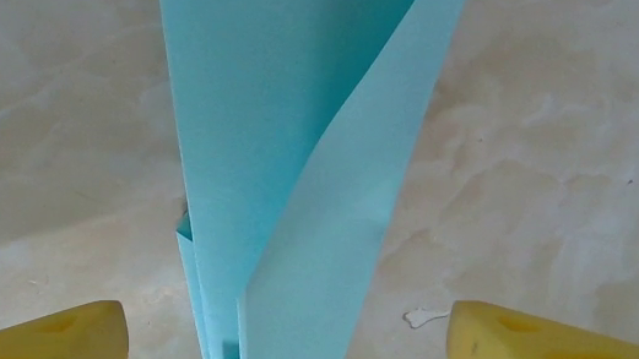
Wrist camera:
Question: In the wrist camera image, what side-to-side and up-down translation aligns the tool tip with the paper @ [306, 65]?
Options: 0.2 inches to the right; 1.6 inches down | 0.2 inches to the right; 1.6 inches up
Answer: 0.2 inches to the right; 1.6 inches up

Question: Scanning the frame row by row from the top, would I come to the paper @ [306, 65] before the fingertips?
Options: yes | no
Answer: yes

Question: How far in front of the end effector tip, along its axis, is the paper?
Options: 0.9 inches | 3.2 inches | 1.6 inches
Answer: 1.6 inches

